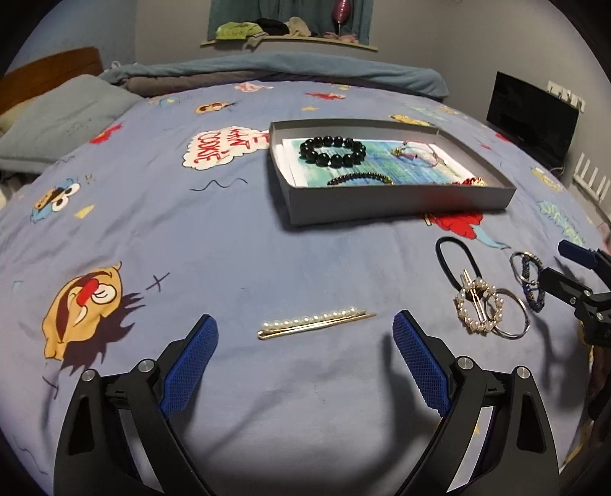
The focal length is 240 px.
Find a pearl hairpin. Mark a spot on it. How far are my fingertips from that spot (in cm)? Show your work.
Where the fingertips would meet: at (304, 312), depth ≈ 13.1 cm
Pearl hairpin: at (317, 323), depth ≈ 12.8 cm
Forward = object depth − fingertip depth = 12.8 − 13.1 = -0.3 cm
Right of the fingertips ≈ 0.7 cm
Down from the fingertips ≈ 0.6 cm
Straight-line distance = √(forward² + right² + down²) = √((-0.3)² + 0.7² + 0.6²) = 1.0 cm
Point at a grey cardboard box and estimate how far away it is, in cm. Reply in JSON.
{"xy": [401, 200], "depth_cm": 18.6}
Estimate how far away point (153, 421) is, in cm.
4.1
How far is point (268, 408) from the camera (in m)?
0.092
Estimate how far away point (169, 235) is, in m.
0.173
